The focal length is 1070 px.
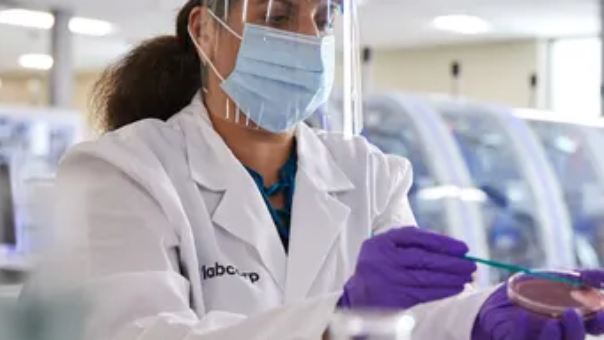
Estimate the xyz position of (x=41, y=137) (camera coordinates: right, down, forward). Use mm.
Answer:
(-2032, -256, 8408)

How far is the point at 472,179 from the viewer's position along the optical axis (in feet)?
14.7

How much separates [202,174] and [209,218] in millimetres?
73

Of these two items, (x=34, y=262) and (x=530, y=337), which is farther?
(x=530, y=337)

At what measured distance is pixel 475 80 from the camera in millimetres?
12011

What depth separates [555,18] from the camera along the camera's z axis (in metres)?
10.3

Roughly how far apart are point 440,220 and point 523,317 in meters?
3.18

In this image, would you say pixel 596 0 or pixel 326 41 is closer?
pixel 326 41

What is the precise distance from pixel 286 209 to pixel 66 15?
9.16m

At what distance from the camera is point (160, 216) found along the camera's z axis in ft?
4.99

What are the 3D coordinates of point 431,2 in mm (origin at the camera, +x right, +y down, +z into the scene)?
(1160, -1501, 9511)

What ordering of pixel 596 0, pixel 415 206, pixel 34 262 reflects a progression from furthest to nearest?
1. pixel 596 0
2. pixel 415 206
3. pixel 34 262

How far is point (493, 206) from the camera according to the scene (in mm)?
4568

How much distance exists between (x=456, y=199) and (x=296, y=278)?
2.79 metres

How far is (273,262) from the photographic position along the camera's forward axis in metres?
1.63

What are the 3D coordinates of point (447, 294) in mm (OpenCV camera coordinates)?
(159, 137, 1161)

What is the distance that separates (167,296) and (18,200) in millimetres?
897

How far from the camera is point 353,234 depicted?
1731 millimetres

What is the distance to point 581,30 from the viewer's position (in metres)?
11.0

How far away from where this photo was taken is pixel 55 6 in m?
10.3

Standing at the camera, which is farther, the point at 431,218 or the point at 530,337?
the point at 431,218

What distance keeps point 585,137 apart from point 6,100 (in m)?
12.6

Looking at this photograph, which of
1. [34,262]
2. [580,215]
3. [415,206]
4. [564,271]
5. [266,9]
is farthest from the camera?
[580,215]
